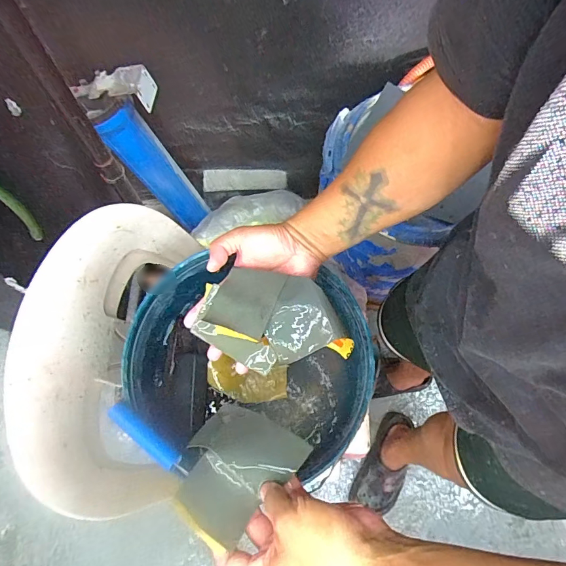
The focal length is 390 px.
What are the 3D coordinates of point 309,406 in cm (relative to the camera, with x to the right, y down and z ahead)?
(3.7, 17.1, 53.9)

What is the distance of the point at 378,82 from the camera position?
38.07 inches

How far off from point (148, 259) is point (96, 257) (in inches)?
4.71

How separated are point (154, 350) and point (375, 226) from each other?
358 mm

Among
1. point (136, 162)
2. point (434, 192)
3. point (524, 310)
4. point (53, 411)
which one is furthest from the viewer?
point (136, 162)

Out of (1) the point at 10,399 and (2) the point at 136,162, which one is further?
(2) the point at 136,162

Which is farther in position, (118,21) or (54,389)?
(118,21)

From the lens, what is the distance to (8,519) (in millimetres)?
1142

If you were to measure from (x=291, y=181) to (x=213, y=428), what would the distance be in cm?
100.0

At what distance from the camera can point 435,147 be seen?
35.1cm

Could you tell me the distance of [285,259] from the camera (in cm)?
46.1

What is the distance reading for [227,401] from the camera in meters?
0.546

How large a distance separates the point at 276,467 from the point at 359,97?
93.8cm

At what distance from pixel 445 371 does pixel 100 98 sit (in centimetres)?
91.5

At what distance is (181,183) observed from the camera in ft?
3.752

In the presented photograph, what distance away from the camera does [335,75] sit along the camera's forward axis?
94.5 cm

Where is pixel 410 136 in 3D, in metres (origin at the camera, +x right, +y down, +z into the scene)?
(0.118, -0.136, 0.363)

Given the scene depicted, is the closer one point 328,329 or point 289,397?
point 328,329

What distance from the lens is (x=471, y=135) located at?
339 millimetres

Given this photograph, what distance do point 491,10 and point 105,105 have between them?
2.946 feet

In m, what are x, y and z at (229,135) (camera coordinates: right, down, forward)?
(-0.152, -0.420, 1.109)

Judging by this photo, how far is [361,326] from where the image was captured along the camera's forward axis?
49.9 centimetres

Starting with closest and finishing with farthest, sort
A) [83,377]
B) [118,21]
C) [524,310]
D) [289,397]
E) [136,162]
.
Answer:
[524,310]
[83,377]
[289,397]
[118,21]
[136,162]
